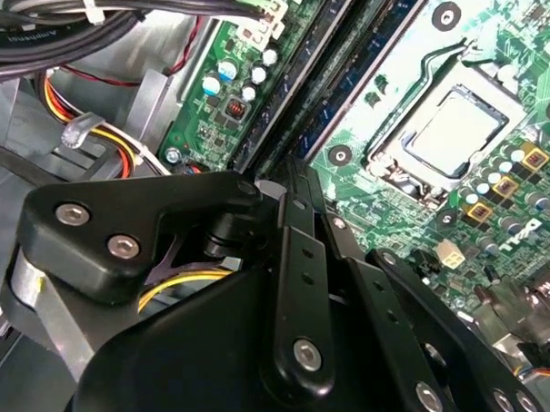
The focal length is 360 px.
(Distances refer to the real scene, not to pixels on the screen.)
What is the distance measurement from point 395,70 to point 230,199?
10.5cm

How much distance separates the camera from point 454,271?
22.8cm

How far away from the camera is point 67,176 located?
0.195 meters

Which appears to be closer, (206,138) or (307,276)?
(307,276)

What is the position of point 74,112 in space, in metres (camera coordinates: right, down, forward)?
(-0.085, -0.040, 0.150)

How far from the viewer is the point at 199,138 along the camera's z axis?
0.587 feet

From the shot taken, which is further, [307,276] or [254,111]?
[254,111]

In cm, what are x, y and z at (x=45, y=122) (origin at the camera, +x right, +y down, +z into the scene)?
(-9.7, -3.5, 14.8)

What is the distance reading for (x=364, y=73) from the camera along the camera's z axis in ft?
0.523

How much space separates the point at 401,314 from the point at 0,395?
178 millimetres

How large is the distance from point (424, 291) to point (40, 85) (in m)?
0.153

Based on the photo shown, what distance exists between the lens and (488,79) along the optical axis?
0.527 ft

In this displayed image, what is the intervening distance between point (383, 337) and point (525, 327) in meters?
0.184

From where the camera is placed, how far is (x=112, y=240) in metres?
0.073

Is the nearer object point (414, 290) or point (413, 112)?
point (414, 290)

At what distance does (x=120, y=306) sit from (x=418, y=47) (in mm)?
155

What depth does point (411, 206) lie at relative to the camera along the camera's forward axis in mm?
201

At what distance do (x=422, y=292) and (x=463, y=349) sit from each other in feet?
0.072

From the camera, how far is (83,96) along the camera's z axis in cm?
17.9

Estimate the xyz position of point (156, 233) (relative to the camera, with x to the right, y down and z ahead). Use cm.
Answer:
(-2.7, 0.6, 8.2)

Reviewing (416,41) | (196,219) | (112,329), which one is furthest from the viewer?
(416,41)

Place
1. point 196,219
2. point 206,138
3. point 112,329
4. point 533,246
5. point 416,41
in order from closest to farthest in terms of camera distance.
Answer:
1. point 112,329
2. point 196,219
3. point 416,41
4. point 206,138
5. point 533,246

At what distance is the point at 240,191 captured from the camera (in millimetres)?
115
